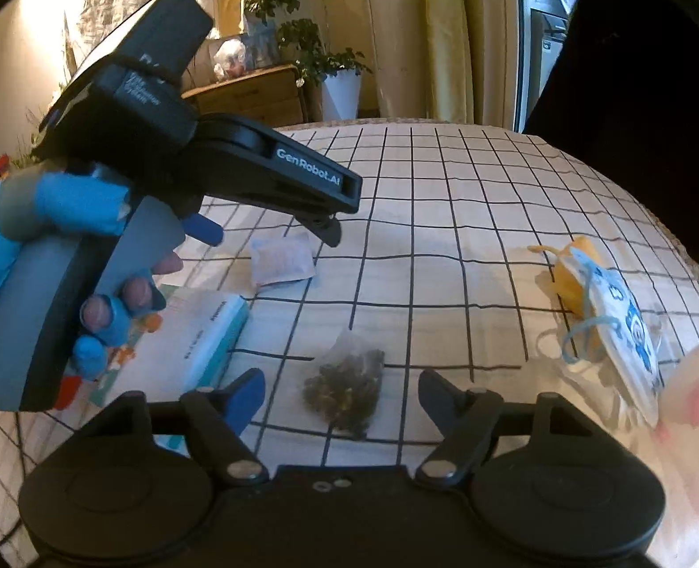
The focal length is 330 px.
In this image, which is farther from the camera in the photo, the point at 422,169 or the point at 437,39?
the point at 437,39

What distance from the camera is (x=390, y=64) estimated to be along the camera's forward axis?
1345 millimetres

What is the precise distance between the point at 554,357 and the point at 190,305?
24.9cm

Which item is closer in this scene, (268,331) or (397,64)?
(268,331)

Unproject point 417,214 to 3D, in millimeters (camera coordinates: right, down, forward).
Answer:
(64, -65, 300)

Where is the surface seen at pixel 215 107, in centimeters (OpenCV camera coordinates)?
(-66.3, -89.2, 139.3)

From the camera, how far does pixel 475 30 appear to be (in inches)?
41.48

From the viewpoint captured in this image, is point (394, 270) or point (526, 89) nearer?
point (394, 270)

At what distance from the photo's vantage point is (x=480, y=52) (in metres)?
1.11

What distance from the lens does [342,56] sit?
4.482 ft

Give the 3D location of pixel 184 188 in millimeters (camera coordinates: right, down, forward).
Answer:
(-75, -45, 134)

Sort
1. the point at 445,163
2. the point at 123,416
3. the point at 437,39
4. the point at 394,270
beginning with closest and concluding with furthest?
the point at 123,416 < the point at 394,270 < the point at 445,163 < the point at 437,39

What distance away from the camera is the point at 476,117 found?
1346 millimetres

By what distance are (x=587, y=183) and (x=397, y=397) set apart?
0.37 m

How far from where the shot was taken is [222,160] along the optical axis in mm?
115

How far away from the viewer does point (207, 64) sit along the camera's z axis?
145.5 cm

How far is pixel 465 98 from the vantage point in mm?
1277

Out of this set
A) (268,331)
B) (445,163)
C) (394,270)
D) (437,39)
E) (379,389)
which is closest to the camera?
(379,389)

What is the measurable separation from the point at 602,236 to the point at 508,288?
0.15 meters

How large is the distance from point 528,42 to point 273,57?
4.254 ft

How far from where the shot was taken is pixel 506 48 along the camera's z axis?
3.370 feet

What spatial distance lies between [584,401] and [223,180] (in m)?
0.20

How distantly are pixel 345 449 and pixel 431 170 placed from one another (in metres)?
0.32
